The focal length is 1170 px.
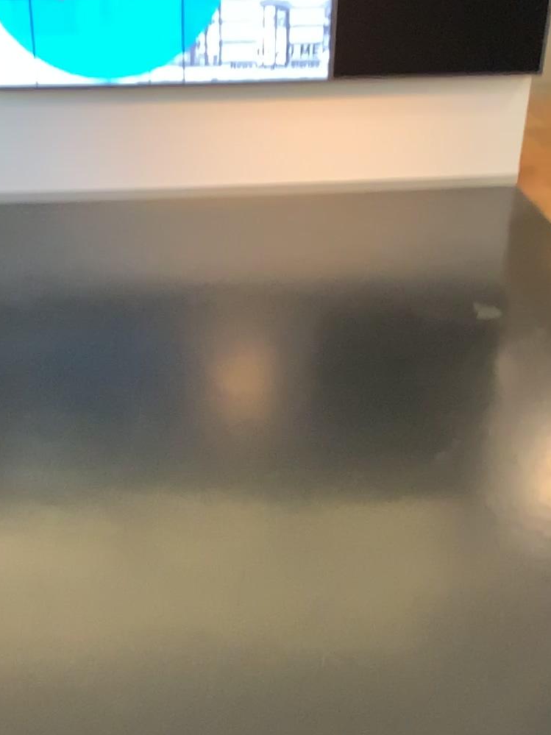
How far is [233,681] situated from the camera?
14.3 ft

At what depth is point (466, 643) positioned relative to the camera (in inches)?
180

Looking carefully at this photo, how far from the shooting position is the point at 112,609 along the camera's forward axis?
4698 mm

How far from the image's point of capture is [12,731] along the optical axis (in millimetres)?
4064
